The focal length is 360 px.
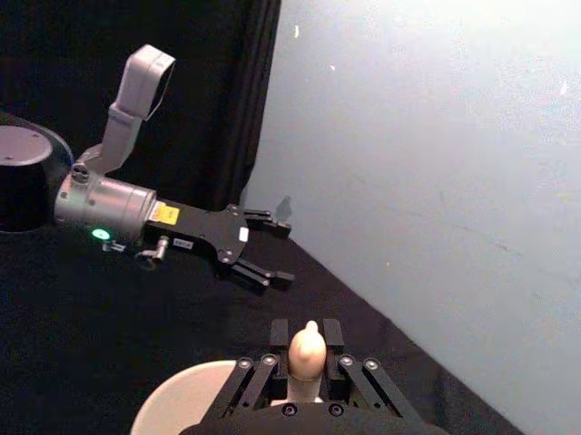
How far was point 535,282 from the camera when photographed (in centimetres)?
39.1

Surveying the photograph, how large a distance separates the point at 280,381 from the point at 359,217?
51.8 cm

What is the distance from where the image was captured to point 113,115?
0.864 feet

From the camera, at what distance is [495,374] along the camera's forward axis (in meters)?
0.419

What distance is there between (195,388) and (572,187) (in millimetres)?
408

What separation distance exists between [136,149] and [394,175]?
25.11 inches

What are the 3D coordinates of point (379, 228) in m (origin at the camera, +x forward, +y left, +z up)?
(0.589, -0.149, -0.018)

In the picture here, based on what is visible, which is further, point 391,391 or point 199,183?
point 199,183

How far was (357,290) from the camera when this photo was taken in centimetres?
62.0

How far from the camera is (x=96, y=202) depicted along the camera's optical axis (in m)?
0.312

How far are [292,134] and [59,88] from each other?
521 millimetres

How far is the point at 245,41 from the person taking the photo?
90.0 cm

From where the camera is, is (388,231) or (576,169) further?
(388,231)

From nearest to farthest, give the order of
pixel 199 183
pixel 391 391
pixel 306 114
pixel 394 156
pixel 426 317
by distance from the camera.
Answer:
pixel 391 391 → pixel 426 317 → pixel 394 156 → pixel 306 114 → pixel 199 183

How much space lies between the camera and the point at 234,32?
0.892 m

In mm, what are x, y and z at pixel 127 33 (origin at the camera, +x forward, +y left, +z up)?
(793, 361, 414)

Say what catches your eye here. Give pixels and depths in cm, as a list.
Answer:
- cream-white cup (182, 405): 24.6 cm

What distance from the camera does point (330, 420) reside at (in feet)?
0.302
